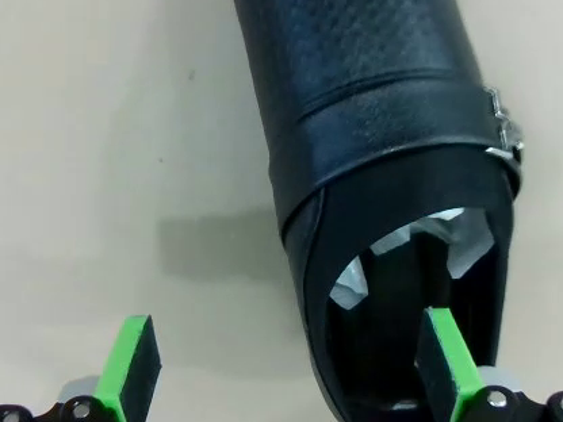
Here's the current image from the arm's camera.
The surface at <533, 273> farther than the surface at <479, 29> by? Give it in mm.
35

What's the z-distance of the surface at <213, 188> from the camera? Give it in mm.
216

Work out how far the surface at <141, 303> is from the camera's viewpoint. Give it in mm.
232

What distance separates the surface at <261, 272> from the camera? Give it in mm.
228

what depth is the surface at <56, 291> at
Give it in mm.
229

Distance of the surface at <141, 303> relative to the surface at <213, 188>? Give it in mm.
69

